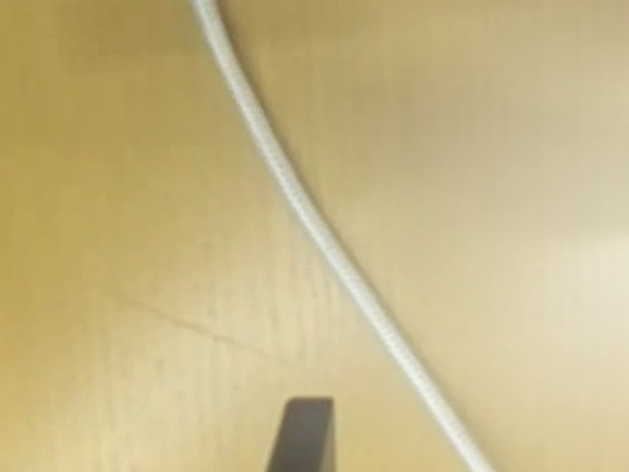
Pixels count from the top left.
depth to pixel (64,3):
11 in.
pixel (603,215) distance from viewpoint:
11 in.
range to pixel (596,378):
11 in.
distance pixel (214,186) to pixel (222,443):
3 in.
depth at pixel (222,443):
12 in.
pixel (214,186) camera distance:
12 in.
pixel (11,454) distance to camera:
12 in.
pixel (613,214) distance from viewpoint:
11 in.
